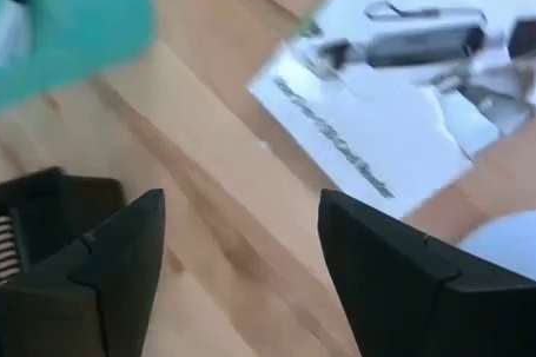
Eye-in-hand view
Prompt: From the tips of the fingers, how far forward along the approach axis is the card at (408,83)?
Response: About 4.5 centimetres, forward only.

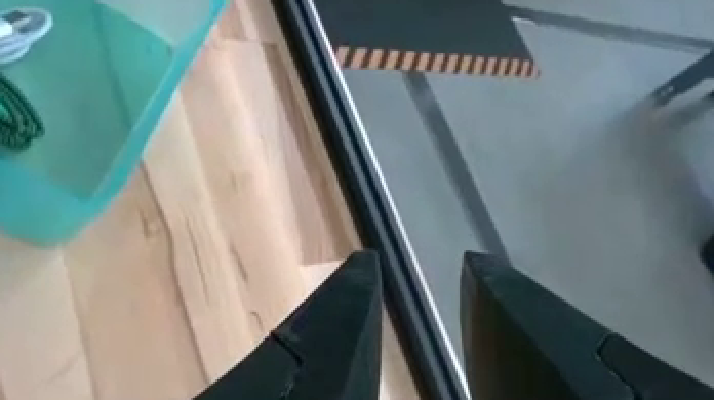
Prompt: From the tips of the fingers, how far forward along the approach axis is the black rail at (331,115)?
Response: About 36.0 centimetres, forward only.

